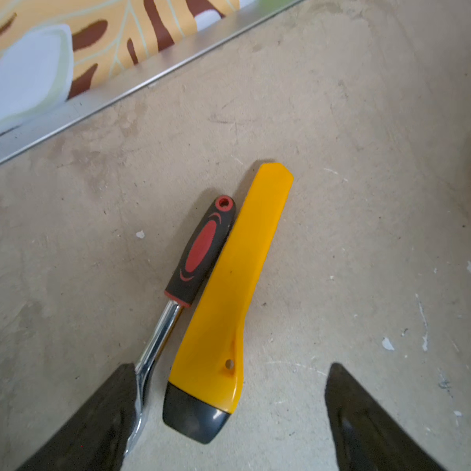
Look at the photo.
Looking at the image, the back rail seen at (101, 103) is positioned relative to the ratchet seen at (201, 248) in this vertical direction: up.
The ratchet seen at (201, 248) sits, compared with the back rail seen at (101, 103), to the right in the photo.
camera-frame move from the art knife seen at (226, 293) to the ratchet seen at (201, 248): 1 inch left, 1 inch up and 0 inches forward
